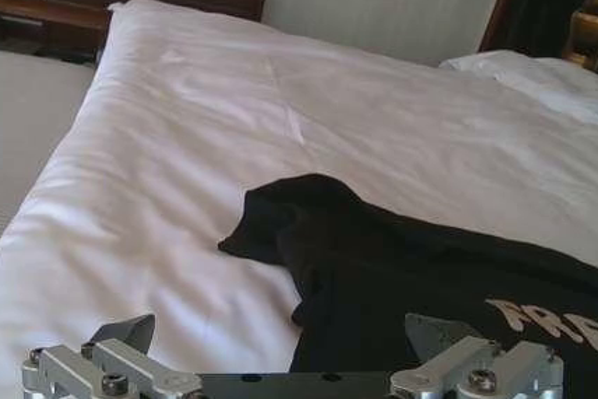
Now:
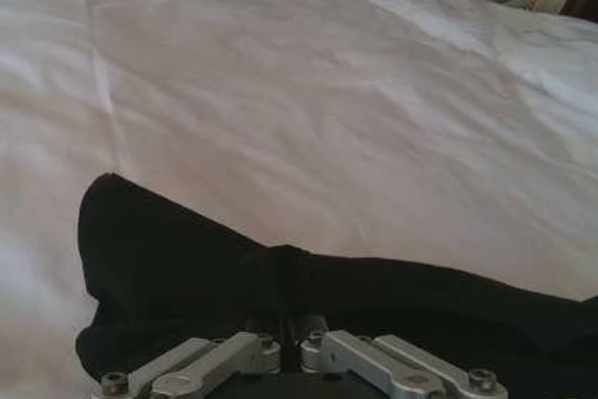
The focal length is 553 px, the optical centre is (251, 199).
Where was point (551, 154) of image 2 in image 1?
out of view
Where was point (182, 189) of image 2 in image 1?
[355, 186]
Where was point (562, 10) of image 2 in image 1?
out of view
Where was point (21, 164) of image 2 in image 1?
[257, 164]
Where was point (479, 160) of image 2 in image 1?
[580, 199]
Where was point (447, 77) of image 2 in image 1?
[561, 141]
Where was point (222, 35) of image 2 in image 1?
[372, 101]
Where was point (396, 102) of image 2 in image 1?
[511, 155]
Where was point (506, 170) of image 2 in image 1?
out of view
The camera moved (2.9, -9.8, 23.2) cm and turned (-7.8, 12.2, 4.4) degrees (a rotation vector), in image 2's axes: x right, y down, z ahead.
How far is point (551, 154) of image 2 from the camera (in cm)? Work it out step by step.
Same point in image 1: out of view, so can't triangulate
Depth by eye ~ 73.3 cm
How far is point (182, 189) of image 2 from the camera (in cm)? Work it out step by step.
Same point in image 1: (355, 186)
Lens distortion: small
Corrected for the turn = (355, 186) rotated by (7.8, -12.2, -4.4) degrees = (232, 107)
Parallax in y = 107 - 189 = -82 px
Pixels from centre = 107 - 199 = -92 px
Depth = (focal length * move down - pixels from centre * move ahead) / parallax = (553 * (-9.8) - (-92) * 23.2) / (-82) = (-5419.4 - (-2134.4)) / (-82) = -3285 / (-82) = 40.1 cm
